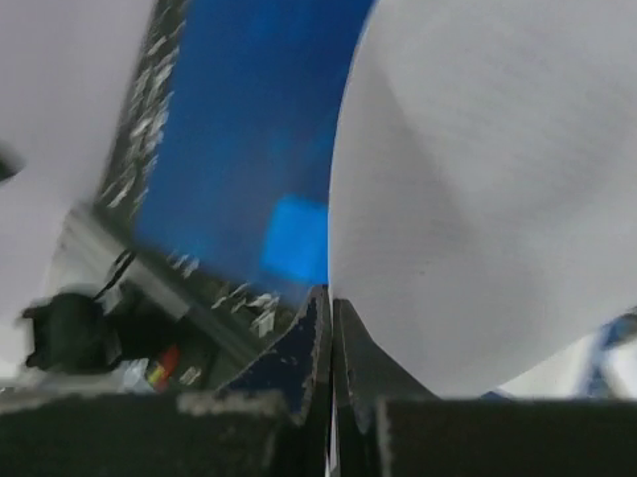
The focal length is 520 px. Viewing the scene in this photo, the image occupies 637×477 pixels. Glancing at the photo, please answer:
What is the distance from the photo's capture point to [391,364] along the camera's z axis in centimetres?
9.1

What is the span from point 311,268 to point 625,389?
0.878 feet

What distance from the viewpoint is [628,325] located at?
31.3 cm

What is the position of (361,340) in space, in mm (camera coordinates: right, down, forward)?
(9, 20, 102)

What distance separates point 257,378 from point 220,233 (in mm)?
500

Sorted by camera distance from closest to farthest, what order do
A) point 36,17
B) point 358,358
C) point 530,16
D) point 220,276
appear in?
point 358,358, point 530,16, point 220,276, point 36,17

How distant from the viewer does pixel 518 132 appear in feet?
0.569

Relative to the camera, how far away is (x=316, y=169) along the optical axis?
49.1 cm

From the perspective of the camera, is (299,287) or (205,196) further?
(205,196)

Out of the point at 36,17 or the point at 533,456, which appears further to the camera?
the point at 36,17

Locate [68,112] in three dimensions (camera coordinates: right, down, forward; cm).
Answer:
(-35.2, -17.7, 73.8)

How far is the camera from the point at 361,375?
3.33 inches

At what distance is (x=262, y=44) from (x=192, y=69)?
12.1cm

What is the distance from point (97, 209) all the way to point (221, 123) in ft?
0.932

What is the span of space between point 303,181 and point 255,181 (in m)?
0.068

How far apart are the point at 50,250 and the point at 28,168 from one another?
141 millimetres

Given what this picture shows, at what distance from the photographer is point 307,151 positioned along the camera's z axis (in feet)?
1.642

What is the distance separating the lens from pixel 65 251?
2.659ft

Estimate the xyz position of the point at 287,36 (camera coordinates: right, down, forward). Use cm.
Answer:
(-3.2, -20.7, 53.1)

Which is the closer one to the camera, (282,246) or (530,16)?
(530,16)

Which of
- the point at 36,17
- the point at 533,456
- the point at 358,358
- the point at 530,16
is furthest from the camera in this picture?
the point at 36,17

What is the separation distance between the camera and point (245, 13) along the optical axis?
577 mm

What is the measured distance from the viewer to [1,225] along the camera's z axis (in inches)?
29.57
